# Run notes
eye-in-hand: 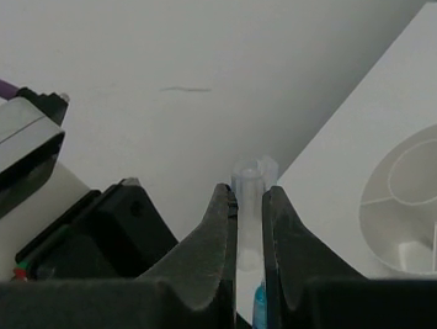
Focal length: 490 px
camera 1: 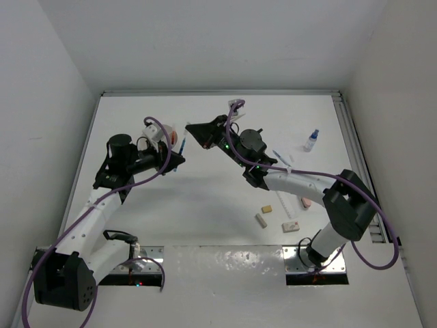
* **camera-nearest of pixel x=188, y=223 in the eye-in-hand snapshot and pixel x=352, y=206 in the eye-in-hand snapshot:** Pixel x=352, y=206 in the eye-in-hand snapshot.
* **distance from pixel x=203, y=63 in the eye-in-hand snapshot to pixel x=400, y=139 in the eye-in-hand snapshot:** 0.30m.
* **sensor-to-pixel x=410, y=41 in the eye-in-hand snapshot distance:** 0.68m.
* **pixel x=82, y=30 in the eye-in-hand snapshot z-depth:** 0.64m.
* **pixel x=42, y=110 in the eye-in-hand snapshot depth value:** 0.20m.
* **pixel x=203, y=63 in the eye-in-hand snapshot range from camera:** 0.71m.
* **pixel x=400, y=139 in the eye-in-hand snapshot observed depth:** 0.57m.
